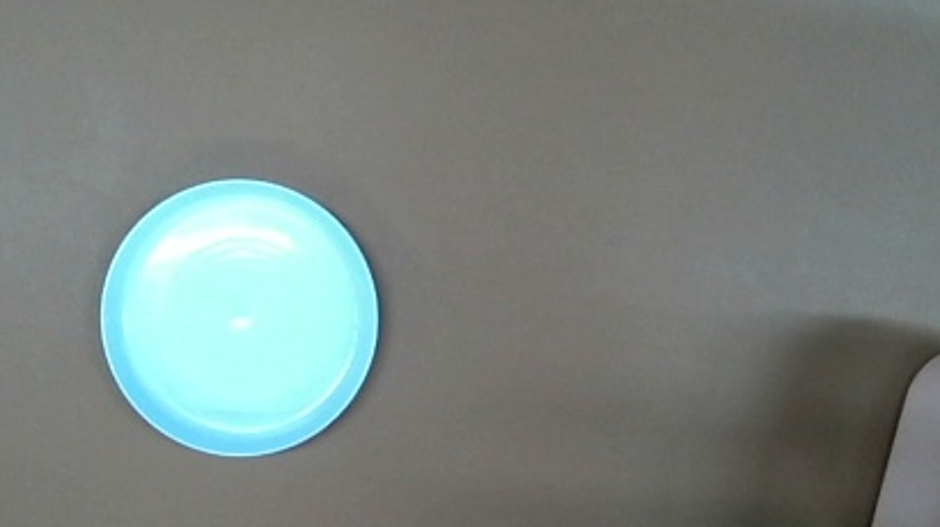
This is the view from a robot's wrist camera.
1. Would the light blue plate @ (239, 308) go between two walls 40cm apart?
Yes.
